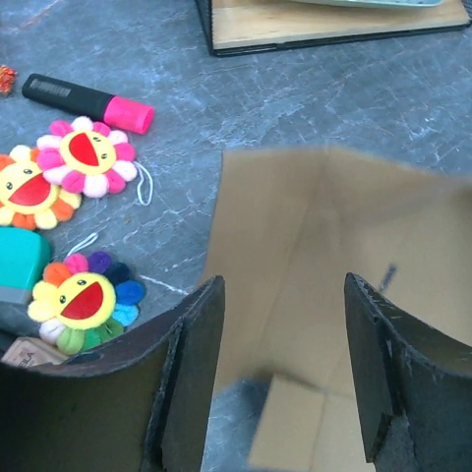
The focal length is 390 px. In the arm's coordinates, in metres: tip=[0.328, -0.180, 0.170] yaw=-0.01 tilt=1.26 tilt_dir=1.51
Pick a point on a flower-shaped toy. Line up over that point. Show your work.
Flower-shaped toy: pixel (88, 157)
Spot straight below the gripper: (257, 334)
Error right in the image ≈ -0.134 m
Error up in the image ≈ 0.126 m
Image right, in the arm's axes = (cos(yaw), sin(yaw)) = (cos(-0.01), sin(-0.01)) = (1.000, -0.010)
Image up, in the arm's axes = (-sin(yaw), cos(yaw)) = (0.010, 1.000)
Move = error right × image right + error up × image up = -0.134 × (1.000, -0.010) + 0.126 × (0.010, 1.000) = (-0.133, 0.127) m
Goal = tip + move = (0.328, -0.180) + (-0.133, 0.127) = (0.195, -0.053) m
Distance to move = √((-0.133)² + 0.127²) = 0.184 m
Lined up to begin with (within 0.02 m)? 0.184 ≥ 0.02, so no
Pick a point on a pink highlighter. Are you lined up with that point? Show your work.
Pink highlighter: pixel (118, 112)
Spot straight below the gripper: (257, 334)
Error right in the image ≈ -0.121 m
Error up in the image ≈ 0.174 m
Image right, in the arm's axes = (cos(yaw), sin(yaw)) = (cos(-0.01), sin(-0.01)) = (1.000, -0.010)
Image up, in the arm's axes = (-sin(yaw), cos(yaw)) = (0.010, 1.000)
Move = error right × image right + error up × image up = -0.121 × (1.000, -0.010) + 0.174 × (0.010, 1.000) = (-0.119, 0.175) m
Goal = tip + move = (0.328, -0.180) + (-0.119, 0.175) = (0.209, -0.005) m
Distance to move = √((-0.119)² + 0.175²) = 0.212 m
Lined up (within 0.02 m)? 0.212 ≥ 0.02, so no
